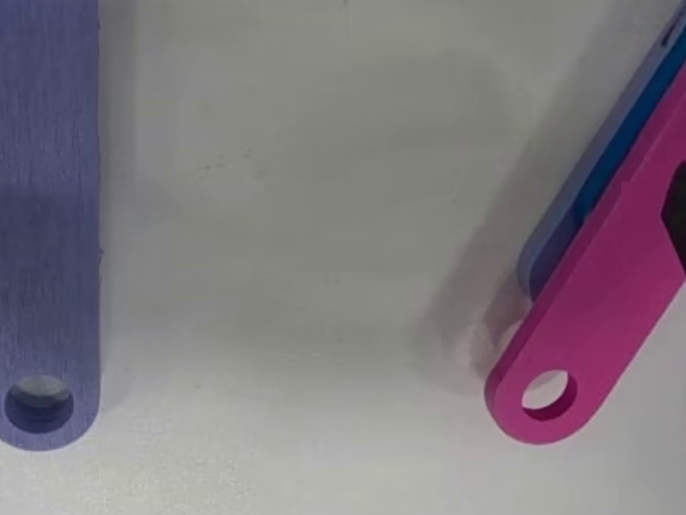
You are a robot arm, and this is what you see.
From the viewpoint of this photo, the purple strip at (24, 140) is 11.5 centimetres away.
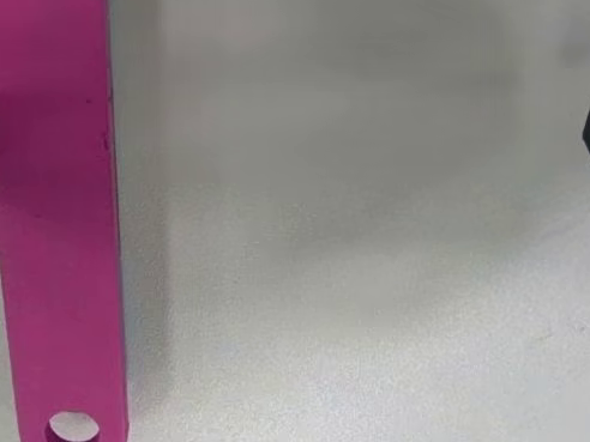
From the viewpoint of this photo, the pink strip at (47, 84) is 11.7 centimetres away.
